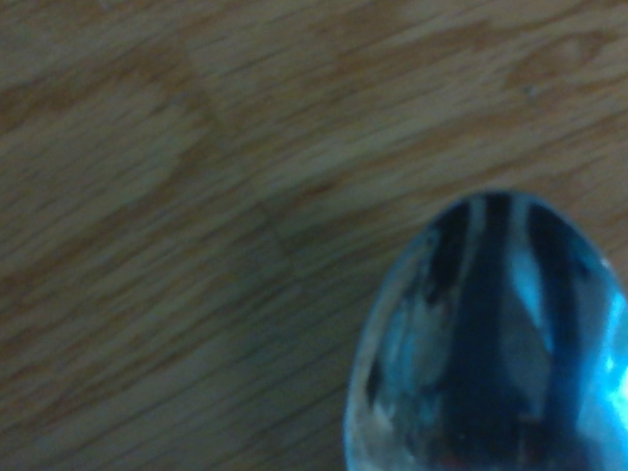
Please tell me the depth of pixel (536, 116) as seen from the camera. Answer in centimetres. It's about 17.0 centimetres away.
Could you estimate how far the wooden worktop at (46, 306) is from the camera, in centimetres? 16.3 centimetres or so.
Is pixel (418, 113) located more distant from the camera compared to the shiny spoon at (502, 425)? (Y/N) Y
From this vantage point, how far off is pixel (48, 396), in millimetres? It's 160 millimetres away.
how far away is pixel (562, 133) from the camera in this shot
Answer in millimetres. Its depth is about 170 millimetres.
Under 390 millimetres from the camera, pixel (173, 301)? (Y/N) Y
